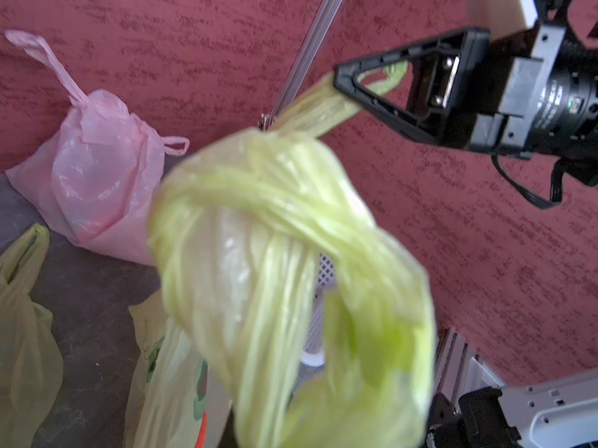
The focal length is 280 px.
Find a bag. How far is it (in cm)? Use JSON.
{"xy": [88, 179], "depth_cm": 40.4}
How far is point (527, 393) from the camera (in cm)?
36.8
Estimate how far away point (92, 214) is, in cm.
40.4
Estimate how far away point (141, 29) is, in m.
0.481
